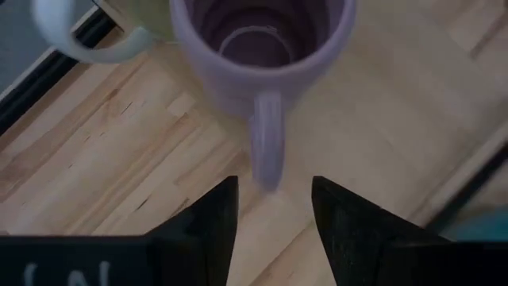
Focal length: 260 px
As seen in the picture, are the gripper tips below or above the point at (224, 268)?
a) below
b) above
b)
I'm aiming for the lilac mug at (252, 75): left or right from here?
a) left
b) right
a)
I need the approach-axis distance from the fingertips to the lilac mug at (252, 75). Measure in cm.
1.7 cm.
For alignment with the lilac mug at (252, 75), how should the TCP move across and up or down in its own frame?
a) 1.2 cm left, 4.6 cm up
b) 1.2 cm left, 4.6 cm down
a)
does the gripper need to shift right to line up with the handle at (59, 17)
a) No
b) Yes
a)
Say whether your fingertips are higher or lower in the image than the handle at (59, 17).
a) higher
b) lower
b)
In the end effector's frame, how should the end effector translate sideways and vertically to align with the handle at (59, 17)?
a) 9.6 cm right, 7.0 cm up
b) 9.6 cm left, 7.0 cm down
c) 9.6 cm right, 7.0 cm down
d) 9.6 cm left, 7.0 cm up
d)
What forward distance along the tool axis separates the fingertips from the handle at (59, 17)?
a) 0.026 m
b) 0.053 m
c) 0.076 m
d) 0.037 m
a)
